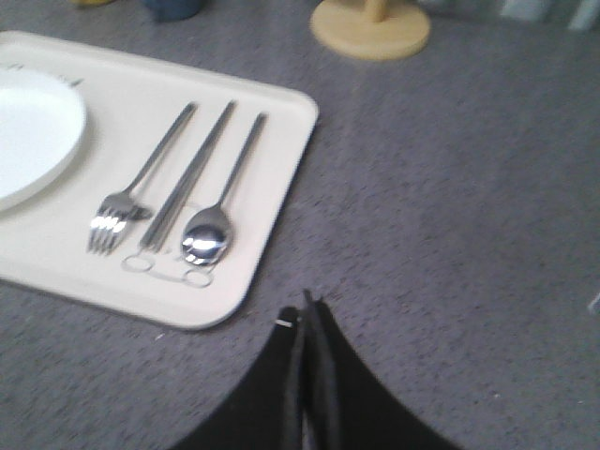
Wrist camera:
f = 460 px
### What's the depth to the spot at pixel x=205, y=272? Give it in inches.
13 in

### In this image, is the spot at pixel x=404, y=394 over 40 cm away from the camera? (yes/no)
No

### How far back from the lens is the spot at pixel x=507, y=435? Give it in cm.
27 cm

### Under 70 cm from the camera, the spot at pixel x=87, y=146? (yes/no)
Yes

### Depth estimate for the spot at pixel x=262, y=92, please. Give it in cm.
47 cm

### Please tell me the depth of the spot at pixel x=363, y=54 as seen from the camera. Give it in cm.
54 cm

